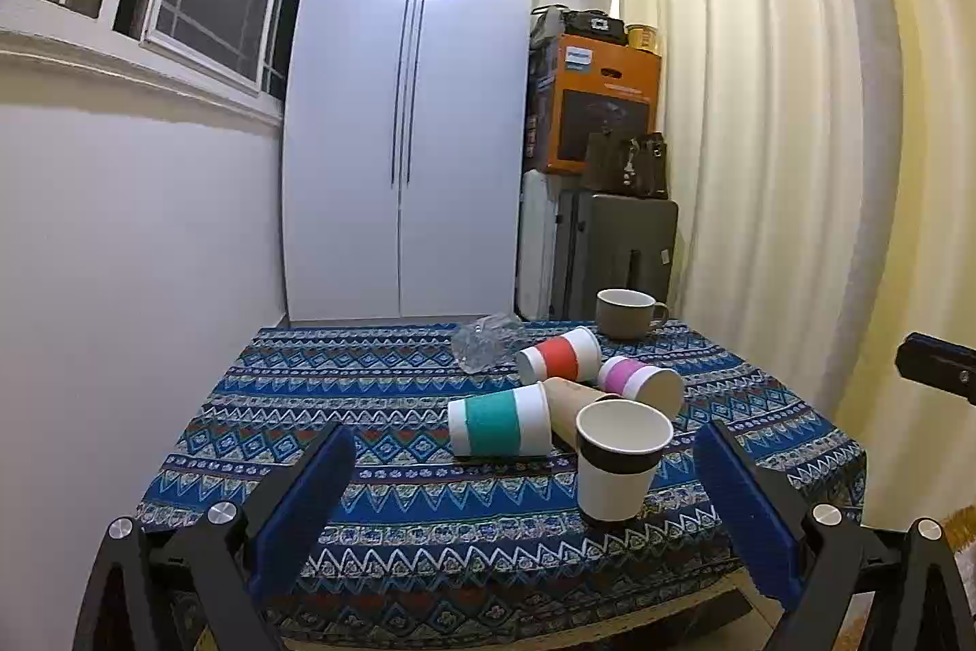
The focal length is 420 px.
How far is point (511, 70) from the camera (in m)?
1.570
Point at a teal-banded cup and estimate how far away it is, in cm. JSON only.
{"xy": [501, 428], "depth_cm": 36.3}
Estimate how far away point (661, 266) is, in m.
1.440
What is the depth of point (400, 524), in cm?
29.3
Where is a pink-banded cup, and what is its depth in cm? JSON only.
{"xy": [641, 384], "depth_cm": 42.5}
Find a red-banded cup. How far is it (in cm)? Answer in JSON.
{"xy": [559, 363], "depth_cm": 50.3}
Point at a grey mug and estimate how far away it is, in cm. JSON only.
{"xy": [627, 314], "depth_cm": 67.5}
